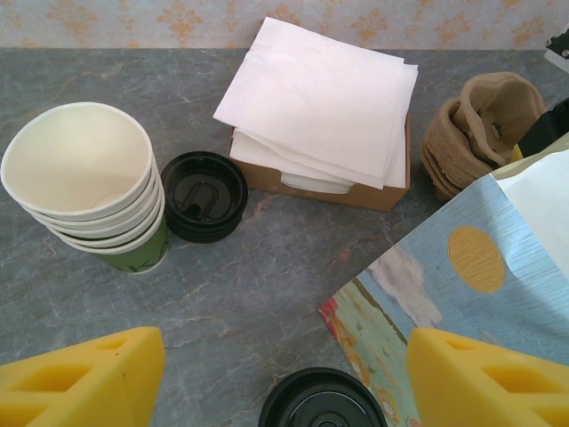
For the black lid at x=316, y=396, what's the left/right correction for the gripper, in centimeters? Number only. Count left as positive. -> -2.2
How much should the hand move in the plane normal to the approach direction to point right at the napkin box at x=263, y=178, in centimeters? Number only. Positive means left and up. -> (2.5, -6.5)
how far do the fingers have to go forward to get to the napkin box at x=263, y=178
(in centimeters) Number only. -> 30.8
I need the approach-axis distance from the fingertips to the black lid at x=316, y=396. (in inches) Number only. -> 3.3
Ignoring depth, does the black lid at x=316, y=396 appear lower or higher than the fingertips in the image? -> lower
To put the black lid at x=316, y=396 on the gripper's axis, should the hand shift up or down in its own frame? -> down
